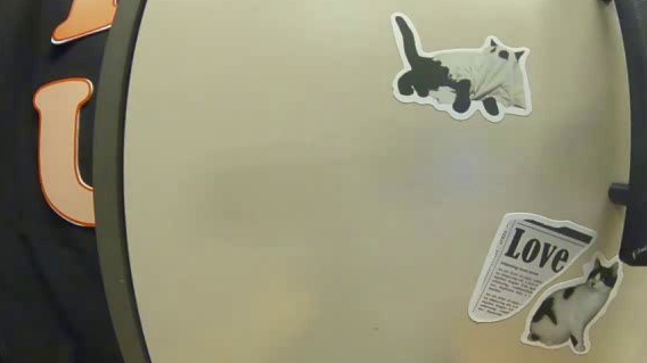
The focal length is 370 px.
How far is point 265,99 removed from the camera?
0.137 meters

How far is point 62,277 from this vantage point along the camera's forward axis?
1.885ft

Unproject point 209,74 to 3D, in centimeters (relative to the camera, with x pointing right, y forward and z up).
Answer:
(-4.7, 13.8, 5.0)

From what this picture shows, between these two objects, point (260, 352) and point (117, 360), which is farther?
point (117, 360)

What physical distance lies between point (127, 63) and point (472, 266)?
0.592ft

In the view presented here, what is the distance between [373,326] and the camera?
139 mm

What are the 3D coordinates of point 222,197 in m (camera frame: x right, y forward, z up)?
(-0.040, 0.141, -0.007)

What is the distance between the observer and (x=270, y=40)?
0.445 ft

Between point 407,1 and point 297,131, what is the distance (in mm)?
76

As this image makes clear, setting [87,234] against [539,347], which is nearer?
[539,347]

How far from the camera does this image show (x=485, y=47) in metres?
0.127

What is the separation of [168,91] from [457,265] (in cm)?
14.5

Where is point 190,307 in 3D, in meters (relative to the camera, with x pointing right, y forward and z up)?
(-0.061, 0.146, -0.062)

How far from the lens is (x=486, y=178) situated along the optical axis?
131 millimetres

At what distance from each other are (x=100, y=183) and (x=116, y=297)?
2.45 inches

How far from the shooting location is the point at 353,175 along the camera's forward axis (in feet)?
0.446

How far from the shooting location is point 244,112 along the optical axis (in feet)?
0.453

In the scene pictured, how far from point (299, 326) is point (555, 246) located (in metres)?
0.117

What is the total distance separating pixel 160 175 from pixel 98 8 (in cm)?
71.8

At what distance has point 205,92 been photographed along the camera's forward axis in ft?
0.456
